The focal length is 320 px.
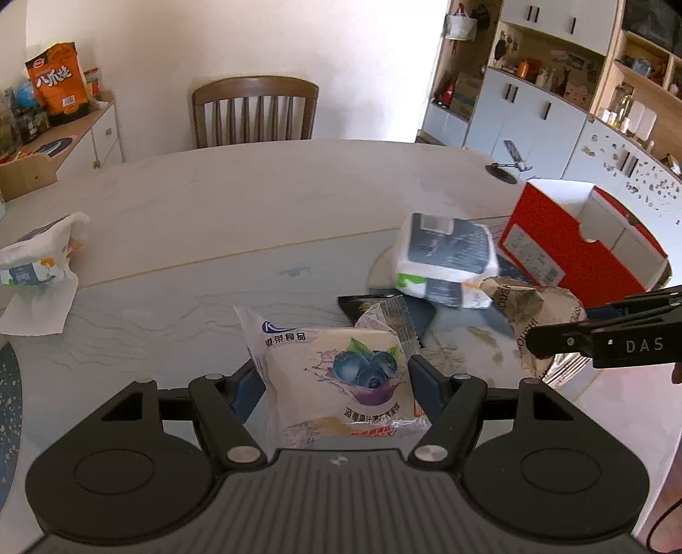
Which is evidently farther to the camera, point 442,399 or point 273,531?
point 442,399

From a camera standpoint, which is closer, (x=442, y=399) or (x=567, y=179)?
(x=442, y=399)

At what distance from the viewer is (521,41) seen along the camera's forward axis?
1811mm

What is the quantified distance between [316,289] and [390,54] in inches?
48.06

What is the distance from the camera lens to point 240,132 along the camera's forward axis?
1064 millimetres

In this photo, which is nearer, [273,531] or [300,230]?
[273,531]

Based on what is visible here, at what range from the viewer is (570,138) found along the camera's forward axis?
1.565m

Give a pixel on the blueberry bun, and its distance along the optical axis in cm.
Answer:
(341, 375), 12.7 cm

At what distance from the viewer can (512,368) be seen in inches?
10.60

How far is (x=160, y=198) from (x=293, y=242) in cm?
21.1

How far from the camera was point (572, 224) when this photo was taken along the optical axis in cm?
29.6

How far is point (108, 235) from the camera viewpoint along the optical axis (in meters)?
0.320

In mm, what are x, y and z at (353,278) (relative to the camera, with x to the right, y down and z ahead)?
(15, -5, 327)

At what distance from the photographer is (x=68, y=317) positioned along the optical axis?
23.2 centimetres

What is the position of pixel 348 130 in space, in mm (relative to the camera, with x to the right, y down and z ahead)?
(46, -652, 1256)

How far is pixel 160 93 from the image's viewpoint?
0.839 m

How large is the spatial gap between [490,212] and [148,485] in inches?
21.70

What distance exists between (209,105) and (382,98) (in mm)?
715
